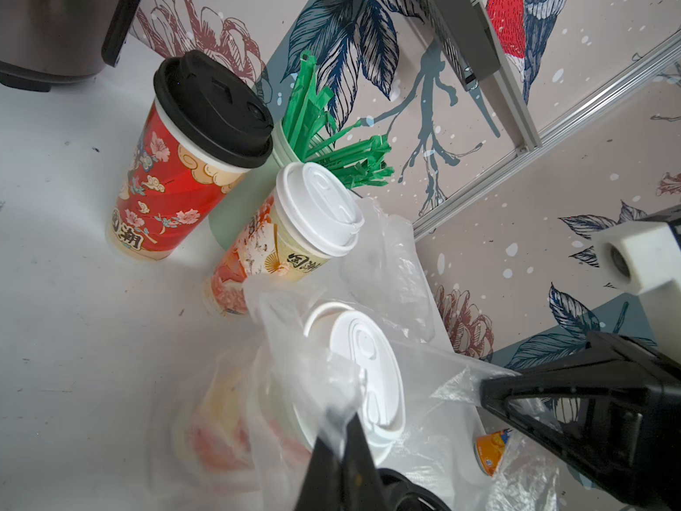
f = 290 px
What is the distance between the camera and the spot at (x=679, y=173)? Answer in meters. 0.594 meters
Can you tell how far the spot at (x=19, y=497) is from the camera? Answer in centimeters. 17.4 centimeters
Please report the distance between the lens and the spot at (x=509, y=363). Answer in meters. 0.715 meters
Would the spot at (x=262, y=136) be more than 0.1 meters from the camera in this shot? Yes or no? yes
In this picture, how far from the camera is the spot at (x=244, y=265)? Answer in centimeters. 27.3 centimeters
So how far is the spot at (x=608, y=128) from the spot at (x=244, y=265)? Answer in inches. 35.8 inches
